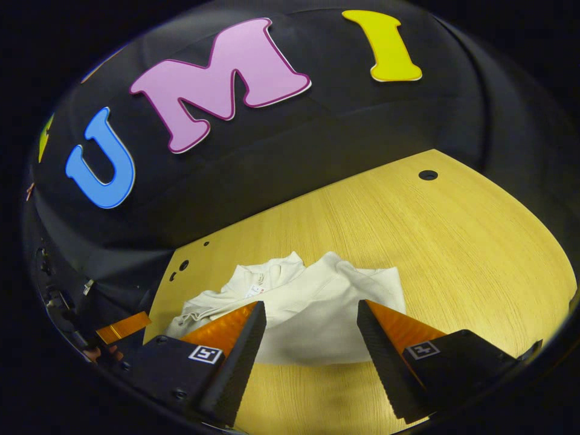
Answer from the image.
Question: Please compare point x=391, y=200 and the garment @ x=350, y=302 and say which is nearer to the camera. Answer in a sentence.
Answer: Between point x=391, y=200 and the garment @ x=350, y=302, the one more in the foreground is the garment @ x=350, y=302.

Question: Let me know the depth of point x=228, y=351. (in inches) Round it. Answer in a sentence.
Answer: Point x=228, y=351 has a depth from the camera of 3 inches.

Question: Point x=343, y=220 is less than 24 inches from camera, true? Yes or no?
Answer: yes

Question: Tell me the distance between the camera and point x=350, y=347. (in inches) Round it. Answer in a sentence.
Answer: By my estimate, point x=350, y=347 is 8 inches from the camera.

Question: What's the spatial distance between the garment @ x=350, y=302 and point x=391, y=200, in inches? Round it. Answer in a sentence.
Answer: The vector from the garment @ x=350, y=302 to point x=391, y=200 has a length of 12 inches.

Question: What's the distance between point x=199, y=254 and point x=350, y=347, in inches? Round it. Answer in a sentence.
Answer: The estimated distance from point x=350, y=347 to point x=199, y=254 is 23 inches.

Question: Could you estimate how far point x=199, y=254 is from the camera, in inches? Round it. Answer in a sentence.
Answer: Point x=199, y=254 is at a depth of 24 inches.

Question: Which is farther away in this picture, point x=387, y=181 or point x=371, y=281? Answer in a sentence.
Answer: As for point x=387, y=181 and point x=371, y=281, the farther away is point x=387, y=181.

